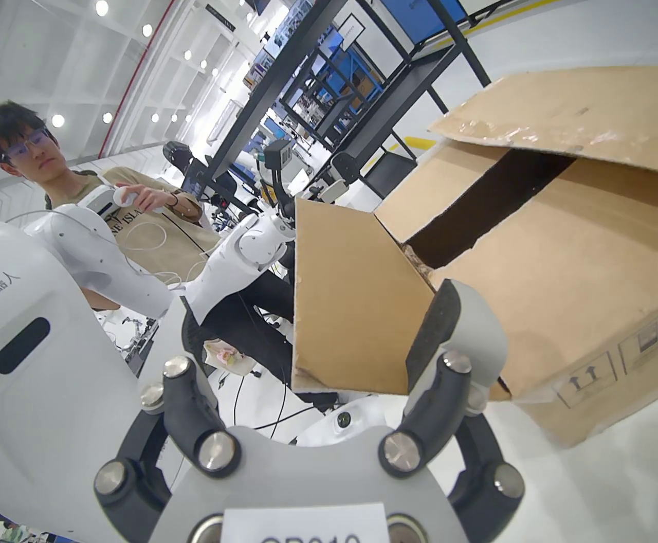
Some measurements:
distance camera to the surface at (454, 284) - 0.091 m
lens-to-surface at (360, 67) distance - 2.664 m
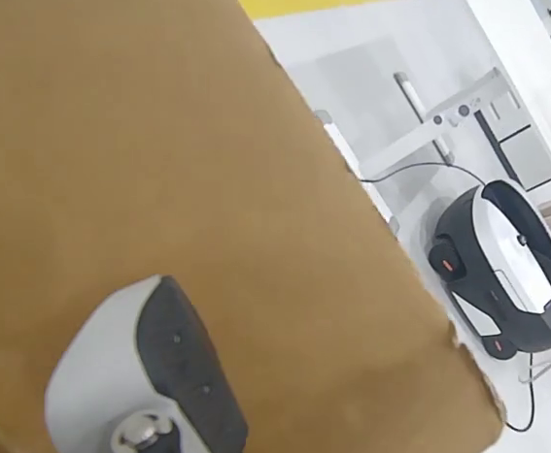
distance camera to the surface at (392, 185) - 1.761 m
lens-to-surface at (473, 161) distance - 2.392 m
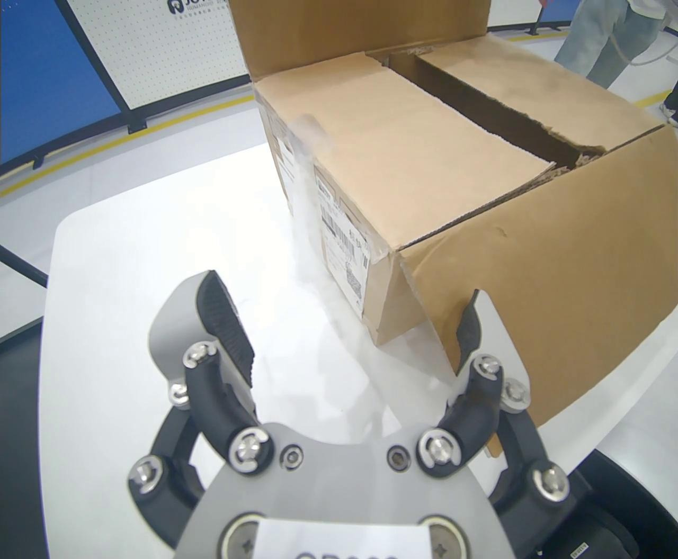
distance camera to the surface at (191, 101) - 1.874 m
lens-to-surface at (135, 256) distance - 0.334 m
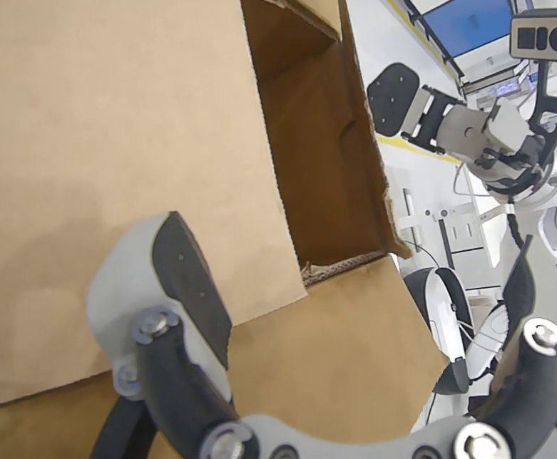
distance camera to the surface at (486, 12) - 3.455 m
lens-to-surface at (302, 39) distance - 0.335 m
